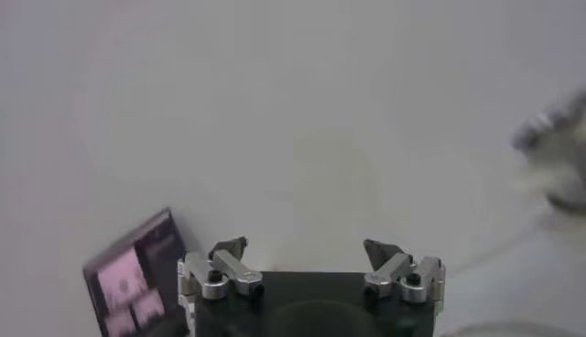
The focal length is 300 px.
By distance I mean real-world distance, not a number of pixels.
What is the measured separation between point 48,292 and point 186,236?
1.708 ft

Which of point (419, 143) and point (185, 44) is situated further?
point (185, 44)

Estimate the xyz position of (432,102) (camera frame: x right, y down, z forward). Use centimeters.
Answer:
(28.9, -14.1, 62.7)

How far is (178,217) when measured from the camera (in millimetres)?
796

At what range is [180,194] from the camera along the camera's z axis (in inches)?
31.28

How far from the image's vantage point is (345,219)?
686 millimetres

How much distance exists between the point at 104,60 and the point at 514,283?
3.540 ft

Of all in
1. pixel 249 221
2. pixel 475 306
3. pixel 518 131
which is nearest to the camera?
pixel 475 306

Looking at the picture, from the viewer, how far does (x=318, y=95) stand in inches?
27.22

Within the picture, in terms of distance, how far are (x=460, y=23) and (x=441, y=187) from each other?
1.096ft

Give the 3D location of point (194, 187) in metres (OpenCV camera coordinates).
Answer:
(-0.260, 0.045, 0.783)

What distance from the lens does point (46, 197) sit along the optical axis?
2.975 feet

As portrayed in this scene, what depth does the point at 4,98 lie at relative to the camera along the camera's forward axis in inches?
36.94

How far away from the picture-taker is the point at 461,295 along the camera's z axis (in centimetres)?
53.2

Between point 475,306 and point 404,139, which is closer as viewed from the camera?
point 475,306

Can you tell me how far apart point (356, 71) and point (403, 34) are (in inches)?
4.77

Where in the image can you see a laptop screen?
[136, 285]

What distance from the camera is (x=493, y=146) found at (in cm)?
60.1
